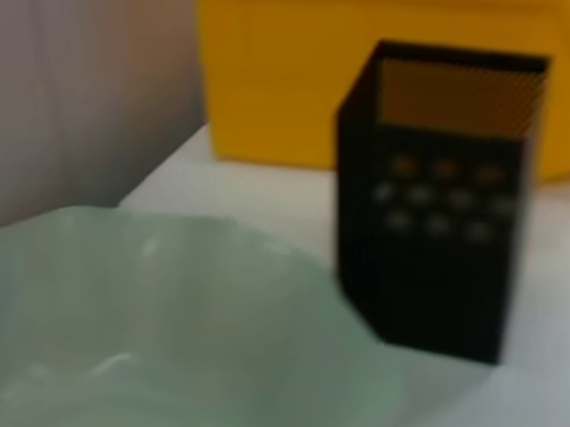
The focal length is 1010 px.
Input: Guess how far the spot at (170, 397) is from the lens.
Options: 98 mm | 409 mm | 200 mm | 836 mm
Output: 409 mm
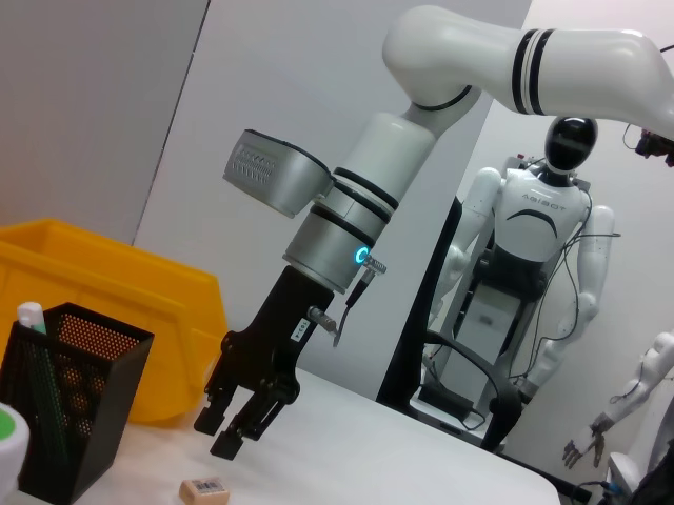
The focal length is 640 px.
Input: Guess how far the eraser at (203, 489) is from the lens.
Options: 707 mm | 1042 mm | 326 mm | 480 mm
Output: 480 mm
